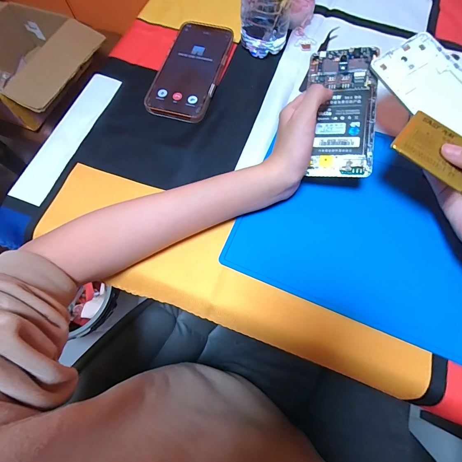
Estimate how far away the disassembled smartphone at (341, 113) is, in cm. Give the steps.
Edge pixels: (343, 49), (340, 177)
True span across the line of sight: about 13.6 cm
Span in pixels = sqrt((343 - 340)^2 + (177 - 49)^2) = 128 px
Focal length: about 280 px
Depth = focal length * true span / span in pixels = 280 * 13.6 / 128 = 29.8 cm
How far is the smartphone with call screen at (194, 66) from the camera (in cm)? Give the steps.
Edge pixels: (207, 25), (170, 118)
True span across the line of sight: about 13.9 cm
Span in pixels = sqrt((207 - 170)^2 + (118 - 25)^2) = 100 px
Depth = focal length * true span / span in pixels = 280 * 13.9 / 100 = 38.9 cm
